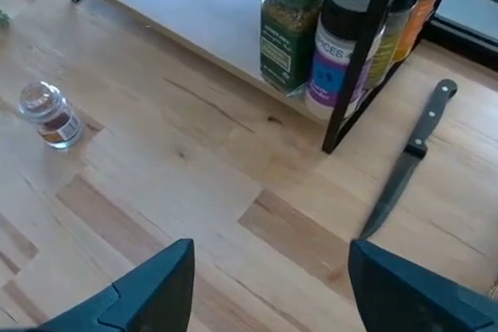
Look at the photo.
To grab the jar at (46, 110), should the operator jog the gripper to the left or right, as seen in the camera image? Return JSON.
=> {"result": "left"}
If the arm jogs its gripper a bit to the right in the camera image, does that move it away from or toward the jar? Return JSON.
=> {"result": "away from"}
